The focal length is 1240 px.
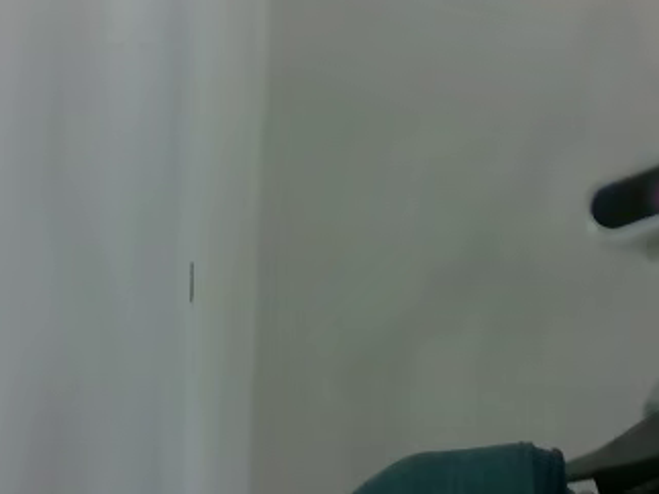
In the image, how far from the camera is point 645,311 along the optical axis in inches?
67.34

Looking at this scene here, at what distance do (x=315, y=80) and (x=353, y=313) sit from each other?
32.5 cm

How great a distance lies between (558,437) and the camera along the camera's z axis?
5.668 ft

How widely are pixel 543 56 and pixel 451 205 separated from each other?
230mm

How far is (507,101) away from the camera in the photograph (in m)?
1.712

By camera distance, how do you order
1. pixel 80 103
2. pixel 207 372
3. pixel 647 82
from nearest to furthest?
pixel 80 103, pixel 207 372, pixel 647 82

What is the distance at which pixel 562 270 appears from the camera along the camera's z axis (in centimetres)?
171.6

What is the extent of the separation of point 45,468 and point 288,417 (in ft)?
2.735

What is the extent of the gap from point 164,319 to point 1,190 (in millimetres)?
436

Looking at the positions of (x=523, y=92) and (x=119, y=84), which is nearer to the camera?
(x=119, y=84)

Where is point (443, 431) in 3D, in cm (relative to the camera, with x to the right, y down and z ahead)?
(16.1, 26.0, 173.9)

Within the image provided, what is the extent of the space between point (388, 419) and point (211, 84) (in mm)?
588

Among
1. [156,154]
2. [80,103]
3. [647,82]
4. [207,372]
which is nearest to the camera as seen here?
[80,103]

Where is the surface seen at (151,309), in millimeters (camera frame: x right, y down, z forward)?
(-174, 61, 1209)

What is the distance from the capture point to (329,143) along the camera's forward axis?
1.734 m

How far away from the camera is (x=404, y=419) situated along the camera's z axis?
1.742 meters

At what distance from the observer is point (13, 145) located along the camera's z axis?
2.793 feet

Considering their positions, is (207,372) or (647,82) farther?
(647,82)

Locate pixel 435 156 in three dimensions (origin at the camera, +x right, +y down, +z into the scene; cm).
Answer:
(14.5, -12.4, 172.3)

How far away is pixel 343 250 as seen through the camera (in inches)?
68.46

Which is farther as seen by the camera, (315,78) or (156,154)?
(315,78)

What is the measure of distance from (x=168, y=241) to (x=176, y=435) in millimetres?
219

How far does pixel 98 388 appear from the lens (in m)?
1.063
